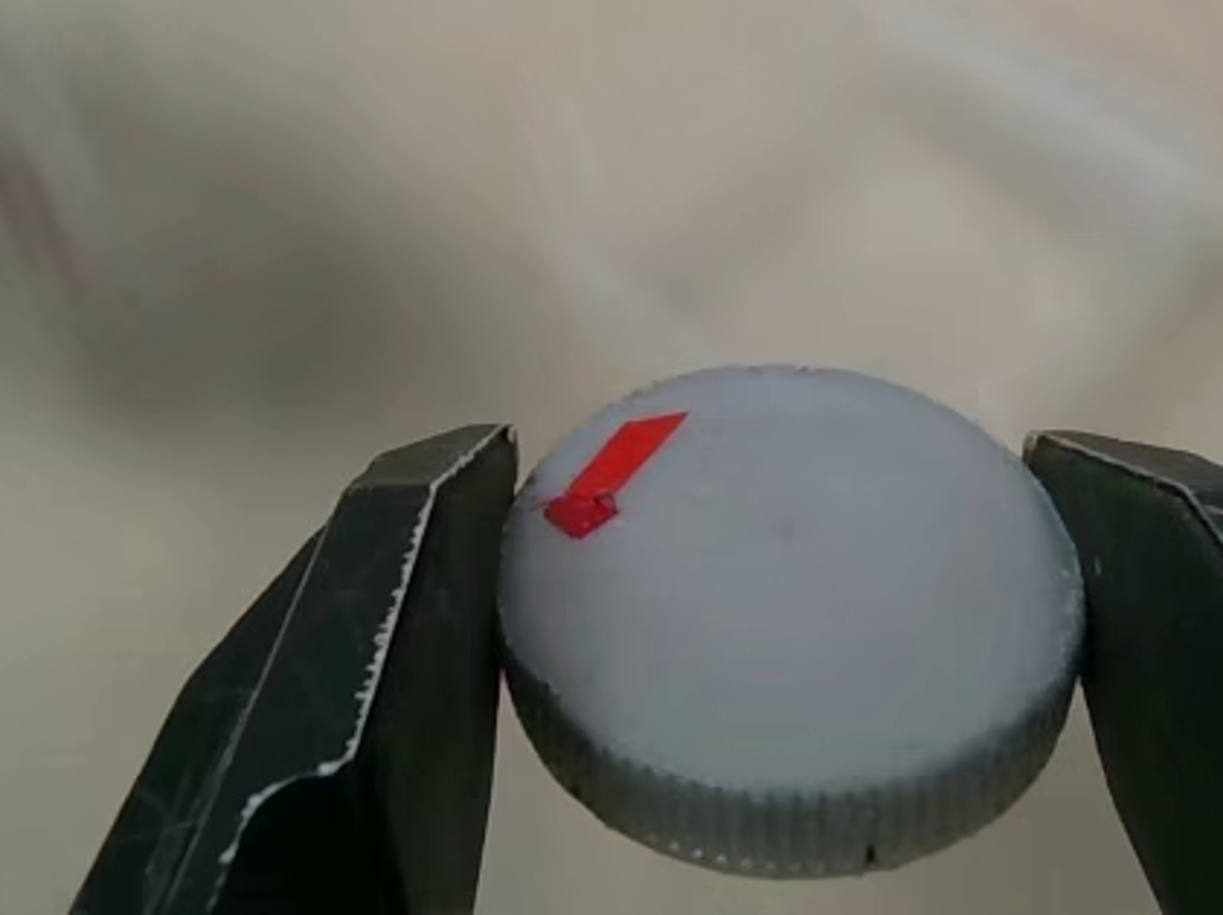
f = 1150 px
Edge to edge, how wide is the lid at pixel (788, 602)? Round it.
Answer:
4 cm
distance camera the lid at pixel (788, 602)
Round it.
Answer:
8 cm
